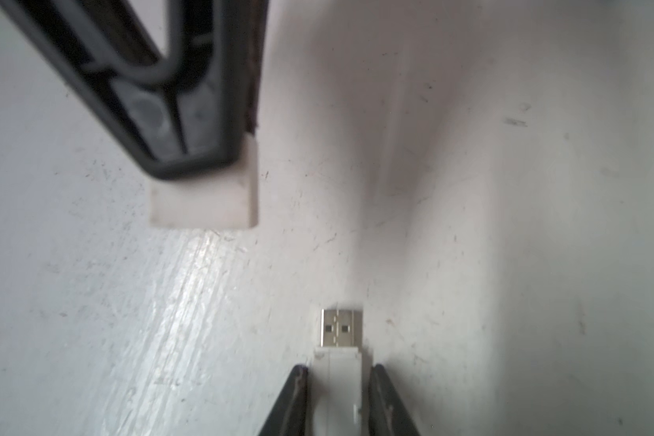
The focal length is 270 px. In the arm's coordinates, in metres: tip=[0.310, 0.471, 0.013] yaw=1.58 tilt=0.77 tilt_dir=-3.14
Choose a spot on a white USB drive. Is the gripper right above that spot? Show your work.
White USB drive: at (337, 387)
Spot straight below the gripper: (340, 380)
Gap right in the picture ≈ -0.001 m
Gap up in the picture ≈ -0.002 m
Picture right, in the arm's axes = (cos(yaw), sin(yaw)) = (cos(1.58), sin(1.58)) = (-0.009, 1.000)
Picture up, in the arm's axes = (-sin(yaw), cos(yaw)) = (-1.000, -0.009)
Move = gap right × picture right + gap up × picture up = -0.001 × (-0.009, 1.000) + (-0.002) × (-1.000, -0.009) = (0.002, -0.001) m
Goal = tip + move = (0.310, 0.471) + (0.002, -0.001) = (0.312, 0.470) m
Length of the move = √(0.002² + (-0.001)²) = 0.002 m
Lined up (within 0.02 m)? 0.002 < 0.02, so yes
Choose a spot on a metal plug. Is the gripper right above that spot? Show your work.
Metal plug: at (341, 328)
Spot straight below the gripper: (340, 380)
Gap right in the picture ≈ 0.000 m
Gap up in the picture ≈ 0.016 m
Picture right, in the arm's axes = (cos(yaw), sin(yaw)) = (cos(1.58), sin(1.58)) = (-0.009, 1.000)
Picture up, in the arm's axes = (-sin(yaw), cos(yaw)) = (-1.000, -0.009)
Move = gap right × picture right + gap up × picture up = 0.000 × (-0.009, 1.000) + 0.016 × (-1.000, -0.009) = (-0.016, 0.000) m
Goal = tip + move = (0.310, 0.471) + (-0.016, 0.000) = (0.294, 0.471) m
Length of the move = √((-0.016)² + 0.000²) = 0.016 m
Lined up (within 0.02 m)? 0.016 < 0.02, so yes
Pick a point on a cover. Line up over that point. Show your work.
Cover: at (204, 202)
Spot straight below the gripper: (340, 380)
Gap right in the picture ≈ -0.025 m
Gap up in the picture ≈ 0.036 m
Picture right, in the arm's axes = (cos(yaw), sin(yaw)) = (cos(1.58), sin(1.58)) = (-0.009, 1.000)
Picture up, in the arm's axes = (-sin(yaw), cos(yaw)) = (-1.000, -0.009)
Move = gap right × picture right + gap up × picture up = -0.025 × (-0.009, 1.000) + 0.036 × (-1.000, -0.009) = (-0.036, -0.025) m
Goal = tip + move = (0.310, 0.471) + (-0.036, -0.025) = (0.274, 0.446) m
Length of the move = √((-0.036)² + (-0.025)²) = 0.044 m
Already lined up (within 0.02 m)? 0.044 ≥ 0.02, so no
